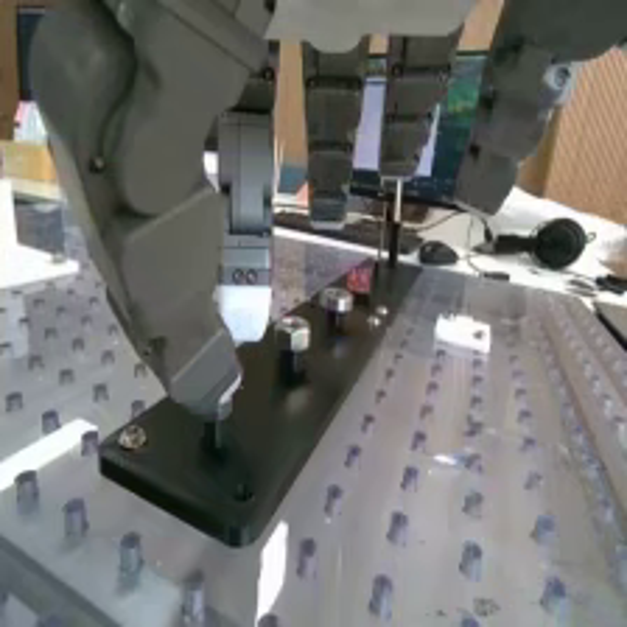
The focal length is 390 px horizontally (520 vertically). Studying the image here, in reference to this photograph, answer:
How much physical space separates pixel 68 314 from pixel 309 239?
2.484 ft

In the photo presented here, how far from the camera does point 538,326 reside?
33.4cm

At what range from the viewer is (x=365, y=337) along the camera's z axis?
10.00 inches

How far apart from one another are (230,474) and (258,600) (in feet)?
0.12

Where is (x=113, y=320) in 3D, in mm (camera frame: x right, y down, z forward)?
(-137, 4, 257)

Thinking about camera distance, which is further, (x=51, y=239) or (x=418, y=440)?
(x=51, y=239)

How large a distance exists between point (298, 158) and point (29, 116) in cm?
167.3

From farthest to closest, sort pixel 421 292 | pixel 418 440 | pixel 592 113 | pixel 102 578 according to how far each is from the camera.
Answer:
1. pixel 592 113
2. pixel 421 292
3. pixel 418 440
4. pixel 102 578

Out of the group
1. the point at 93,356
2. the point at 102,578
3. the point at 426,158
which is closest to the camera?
the point at 102,578

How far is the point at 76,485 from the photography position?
0.441 feet

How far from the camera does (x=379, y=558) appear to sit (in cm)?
12.2

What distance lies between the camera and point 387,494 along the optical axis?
146 mm

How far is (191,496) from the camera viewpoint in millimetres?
125

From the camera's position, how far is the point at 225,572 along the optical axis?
0.368 feet

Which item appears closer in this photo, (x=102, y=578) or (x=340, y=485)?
(x=102, y=578)

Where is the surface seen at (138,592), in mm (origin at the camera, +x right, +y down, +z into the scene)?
(-49, 58, 105)

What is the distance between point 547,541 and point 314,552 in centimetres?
8.2

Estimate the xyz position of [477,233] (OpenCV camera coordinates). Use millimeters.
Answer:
(498, -184, 1192)

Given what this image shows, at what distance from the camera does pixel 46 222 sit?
50.4 centimetres

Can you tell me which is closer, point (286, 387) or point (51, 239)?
point (286, 387)

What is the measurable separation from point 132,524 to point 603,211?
269.9cm

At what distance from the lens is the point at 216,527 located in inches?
4.72

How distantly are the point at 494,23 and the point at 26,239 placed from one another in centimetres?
271.7
